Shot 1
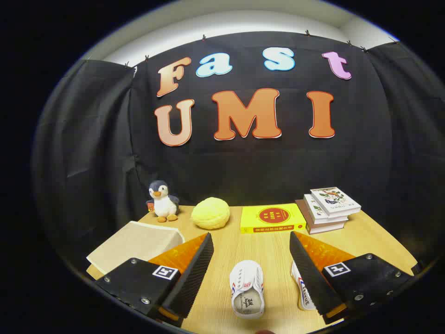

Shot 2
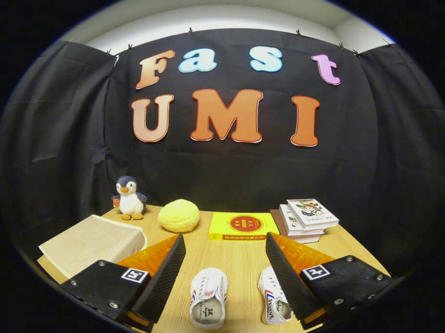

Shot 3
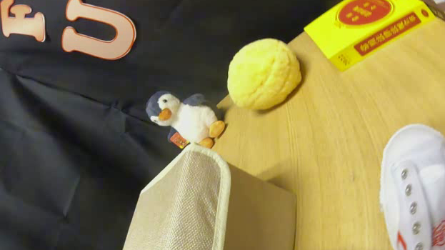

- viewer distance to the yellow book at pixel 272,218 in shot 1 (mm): 595
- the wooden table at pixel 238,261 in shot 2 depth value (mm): 431
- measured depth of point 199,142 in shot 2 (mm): 847
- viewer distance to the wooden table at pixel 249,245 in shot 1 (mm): 487
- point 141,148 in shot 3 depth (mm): 1036
